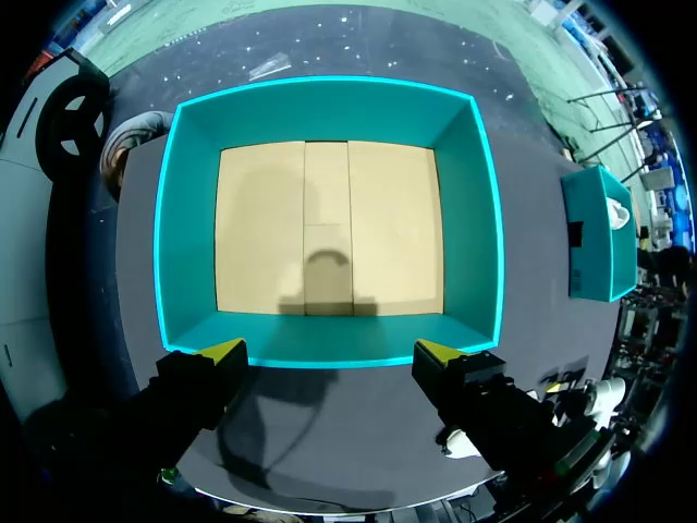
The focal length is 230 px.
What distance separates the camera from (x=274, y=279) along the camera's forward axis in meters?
0.323

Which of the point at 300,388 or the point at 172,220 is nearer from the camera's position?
the point at 172,220

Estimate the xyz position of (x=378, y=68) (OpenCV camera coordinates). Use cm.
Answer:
(7.3, -37.4, 32.7)

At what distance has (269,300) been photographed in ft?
1.060

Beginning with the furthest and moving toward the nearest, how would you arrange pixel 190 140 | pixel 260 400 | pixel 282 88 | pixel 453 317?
1. pixel 260 400
2. pixel 453 317
3. pixel 190 140
4. pixel 282 88

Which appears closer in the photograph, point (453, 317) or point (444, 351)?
point (444, 351)

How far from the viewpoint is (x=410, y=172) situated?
330 mm

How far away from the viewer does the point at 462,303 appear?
0.914 ft

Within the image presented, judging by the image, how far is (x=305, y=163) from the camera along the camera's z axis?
323 millimetres

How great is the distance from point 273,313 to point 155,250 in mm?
190

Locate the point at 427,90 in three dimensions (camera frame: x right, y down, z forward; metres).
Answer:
(0.100, -0.197, 0.200)

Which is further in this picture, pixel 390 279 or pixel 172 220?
pixel 390 279

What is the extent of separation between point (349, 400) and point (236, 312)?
232mm

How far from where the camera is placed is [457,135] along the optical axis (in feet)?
0.815

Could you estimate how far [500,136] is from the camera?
1.109 ft

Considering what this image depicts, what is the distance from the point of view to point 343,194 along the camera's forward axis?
0.326 meters

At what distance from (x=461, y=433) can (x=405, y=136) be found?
1.759ft

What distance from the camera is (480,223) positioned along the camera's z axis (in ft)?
0.756

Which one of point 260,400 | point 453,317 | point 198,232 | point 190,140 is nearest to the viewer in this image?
point 190,140

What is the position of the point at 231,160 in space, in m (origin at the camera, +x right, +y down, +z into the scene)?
(-0.177, -0.162, 0.318)

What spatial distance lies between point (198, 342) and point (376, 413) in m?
0.309

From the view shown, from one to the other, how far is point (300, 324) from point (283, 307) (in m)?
0.047

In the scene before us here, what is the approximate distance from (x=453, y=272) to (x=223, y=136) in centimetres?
39.7
